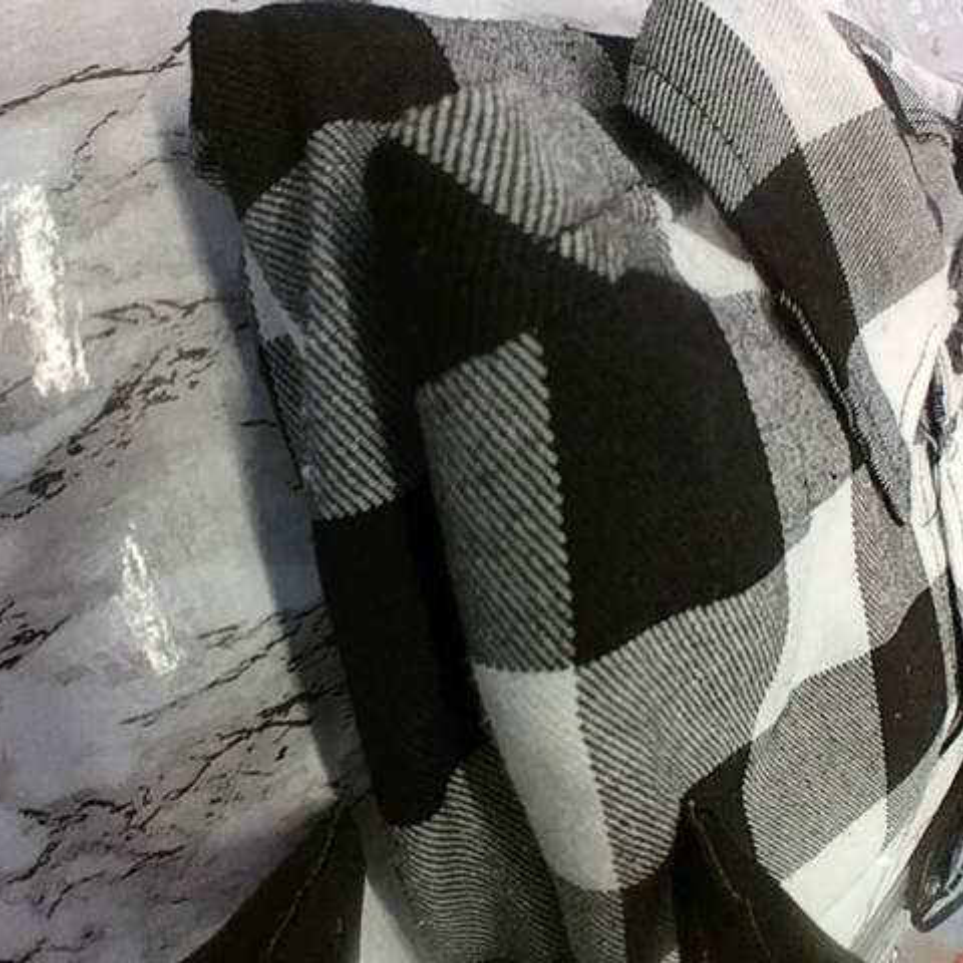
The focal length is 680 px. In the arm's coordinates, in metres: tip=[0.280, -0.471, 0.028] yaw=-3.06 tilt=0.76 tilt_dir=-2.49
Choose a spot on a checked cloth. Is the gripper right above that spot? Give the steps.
Checked cloth: pixel (618, 462)
Where the gripper would land: (516, 847)
Offset right in the image: about -0.008 m (measured in the arm's xy plane; from this camera angle, the point appears right of the landing spot)
Offset up in the image: about 0.057 m
Image right, in the arm's axes = (cos(yaw), sin(yaw)) = (cos(-3.06), sin(-3.06)) = (-0.997, -0.082)
Image up, in the arm's axes = (-sin(yaw), cos(yaw)) = (0.082, -0.997)
Move = offset right * image right + offset up * image up = -0.008 * (-0.997, -0.082) + 0.057 * (0.082, -0.997) = (0.013, -0.056) m
Goal = tip + move = (0.280, -0.471) + (0.013, -0.056) = (0.293, -0.527) m
Length of the move = sqrt(0.013^2 + (-0.056)^2) = 0.057 m
Lined up (within 0.02 m)? 0.057 >= 0.02, so no
